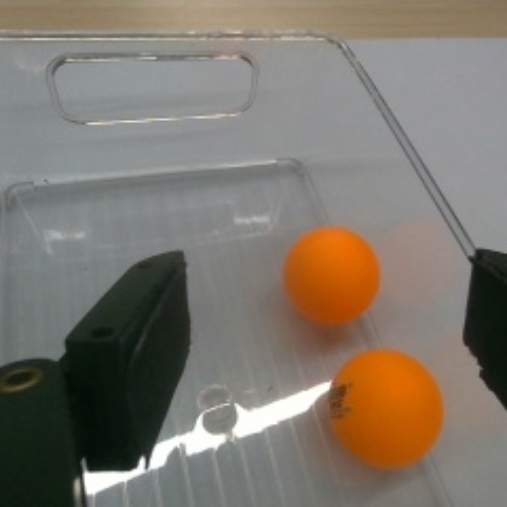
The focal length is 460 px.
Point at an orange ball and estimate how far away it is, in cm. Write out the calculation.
Pixel: (387, 410)
Endpoints: (343, 365), (427, 449)
Size in pixels = √((427 − 343)² + (449 − 365)²) = 119 px
Physical size ≈ 3.9 cm
Depth = focal length × physical size ÷ size in pixels = 460 × 3.9 ÷ 119 = 15.1 cm
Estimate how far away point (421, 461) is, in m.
0.180
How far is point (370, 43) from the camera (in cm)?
35.0
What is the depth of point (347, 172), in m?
0.267
